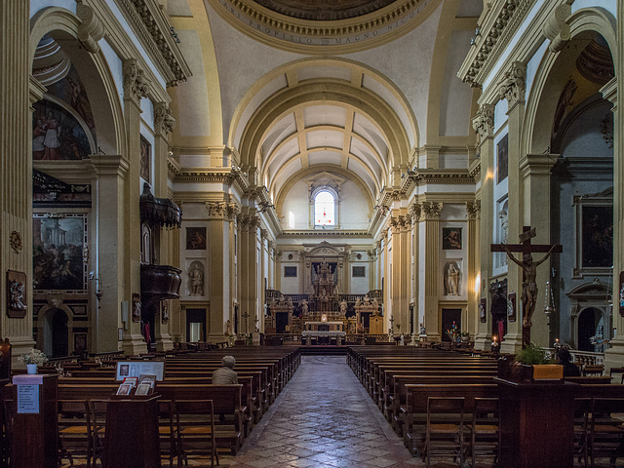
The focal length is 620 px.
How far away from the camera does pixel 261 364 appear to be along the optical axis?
12.8 meters

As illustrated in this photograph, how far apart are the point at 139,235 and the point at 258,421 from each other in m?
6.40

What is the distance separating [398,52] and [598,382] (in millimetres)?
21743

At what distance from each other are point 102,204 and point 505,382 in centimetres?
1032

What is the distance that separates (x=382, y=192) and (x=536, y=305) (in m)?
24.7

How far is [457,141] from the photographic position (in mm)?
27719

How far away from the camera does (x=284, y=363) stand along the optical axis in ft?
53.2

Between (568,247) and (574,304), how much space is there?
1.36 meters

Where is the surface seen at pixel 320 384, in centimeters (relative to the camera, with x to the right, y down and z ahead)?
(22, 405, 1656)

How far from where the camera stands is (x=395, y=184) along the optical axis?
3334cm

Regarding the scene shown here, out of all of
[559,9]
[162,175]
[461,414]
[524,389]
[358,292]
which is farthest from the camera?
[358,292]

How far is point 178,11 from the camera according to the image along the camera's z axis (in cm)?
2300

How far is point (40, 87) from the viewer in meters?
9.69

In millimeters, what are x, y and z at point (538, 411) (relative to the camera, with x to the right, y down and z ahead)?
(2144, 1683, 5820)

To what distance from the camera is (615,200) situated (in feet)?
30.1

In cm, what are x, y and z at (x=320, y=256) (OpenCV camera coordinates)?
(69, 191, 5128)

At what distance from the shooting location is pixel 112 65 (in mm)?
13562

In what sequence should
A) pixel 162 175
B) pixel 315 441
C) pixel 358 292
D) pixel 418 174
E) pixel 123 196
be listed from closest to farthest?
pixel 315 441
pixel 123 196
pixel 162 175
pixel 418 174
pixel 358 292

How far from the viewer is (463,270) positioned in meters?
27.5

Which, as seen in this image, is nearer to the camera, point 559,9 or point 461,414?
point 461,414

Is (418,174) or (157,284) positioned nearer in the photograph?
(157,284)

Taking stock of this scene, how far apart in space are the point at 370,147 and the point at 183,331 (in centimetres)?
1899

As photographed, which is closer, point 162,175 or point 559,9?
point 559,9
